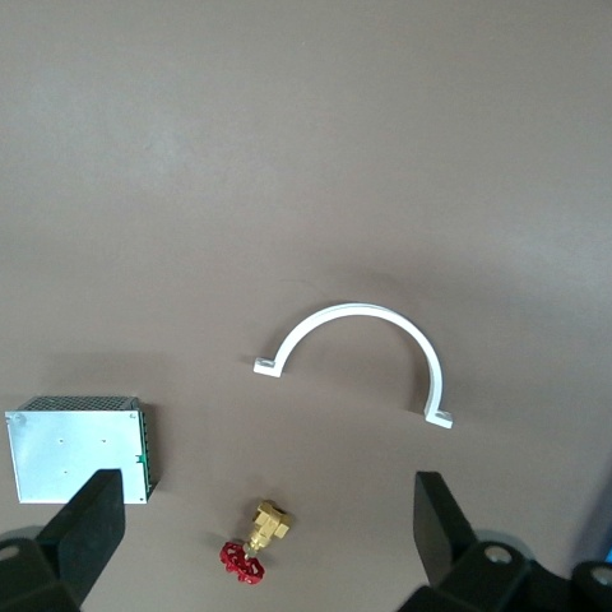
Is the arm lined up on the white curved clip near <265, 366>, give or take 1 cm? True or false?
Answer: false
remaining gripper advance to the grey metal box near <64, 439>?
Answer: around 30 cm
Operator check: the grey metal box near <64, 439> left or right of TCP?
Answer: left
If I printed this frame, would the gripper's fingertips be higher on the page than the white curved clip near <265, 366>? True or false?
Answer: false
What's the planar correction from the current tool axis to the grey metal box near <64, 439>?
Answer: left by 22 cm / down by 9 cm
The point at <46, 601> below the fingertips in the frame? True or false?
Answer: true
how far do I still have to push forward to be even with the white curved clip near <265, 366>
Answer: around 30 cm
